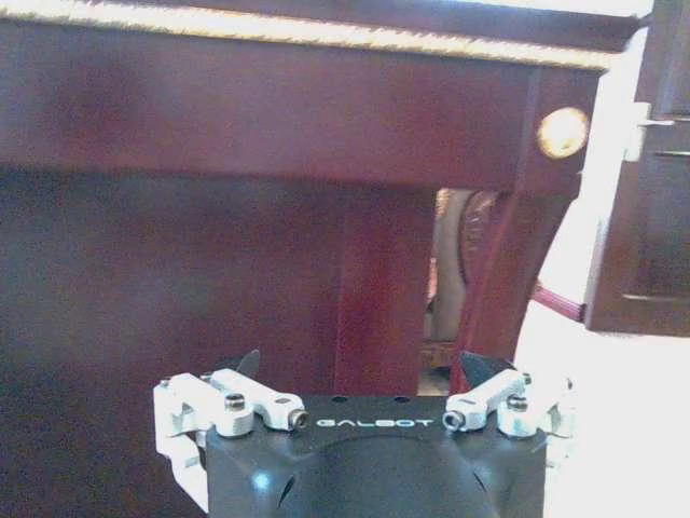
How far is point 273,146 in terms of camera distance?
0.367 meters

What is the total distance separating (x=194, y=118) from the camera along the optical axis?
0.351 meters

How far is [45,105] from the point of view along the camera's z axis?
0.335 m

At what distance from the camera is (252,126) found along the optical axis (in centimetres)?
36.0

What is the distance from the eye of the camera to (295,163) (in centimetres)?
37.3

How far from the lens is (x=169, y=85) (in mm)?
343

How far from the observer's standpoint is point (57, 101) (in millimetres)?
336
